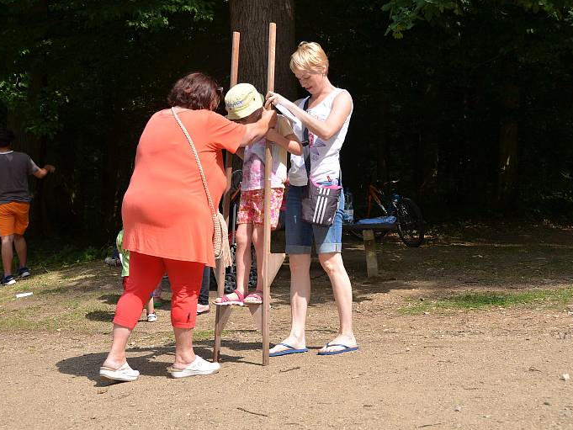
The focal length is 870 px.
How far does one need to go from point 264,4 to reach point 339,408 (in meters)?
6.24

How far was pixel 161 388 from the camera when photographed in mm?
4989

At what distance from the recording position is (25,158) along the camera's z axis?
11.3 meters

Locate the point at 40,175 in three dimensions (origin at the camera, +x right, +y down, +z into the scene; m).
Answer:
(-3.14, -0.51, 11.22)

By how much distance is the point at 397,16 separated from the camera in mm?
8227

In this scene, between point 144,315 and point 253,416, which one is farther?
point 144,315

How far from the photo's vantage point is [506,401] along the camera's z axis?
435cm

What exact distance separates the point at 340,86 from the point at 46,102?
6.05 m

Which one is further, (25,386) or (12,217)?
(12,217)

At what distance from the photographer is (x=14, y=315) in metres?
9.04

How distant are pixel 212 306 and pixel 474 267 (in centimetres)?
397

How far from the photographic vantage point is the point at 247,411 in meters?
4.44

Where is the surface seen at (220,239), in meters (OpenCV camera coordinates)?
(-0.39, 0.14, 5.19)

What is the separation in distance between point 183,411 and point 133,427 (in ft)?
0.94

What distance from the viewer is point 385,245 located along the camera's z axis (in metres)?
14.0

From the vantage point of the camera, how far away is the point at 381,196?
16.3 metres

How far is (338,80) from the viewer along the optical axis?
676 inches

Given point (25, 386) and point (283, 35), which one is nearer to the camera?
point (25, 386)

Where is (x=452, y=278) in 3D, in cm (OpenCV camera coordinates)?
(191, 74, 1003)

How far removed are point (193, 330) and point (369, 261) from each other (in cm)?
343

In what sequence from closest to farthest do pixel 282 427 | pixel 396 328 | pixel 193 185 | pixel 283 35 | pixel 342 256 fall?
pixel 282 427, pixel 193 185, pixel 396 328, pixel 283 35, pixel 342 256

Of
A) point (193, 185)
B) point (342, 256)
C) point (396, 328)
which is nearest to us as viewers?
point (193, 185)

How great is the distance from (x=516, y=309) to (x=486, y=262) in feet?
12.6
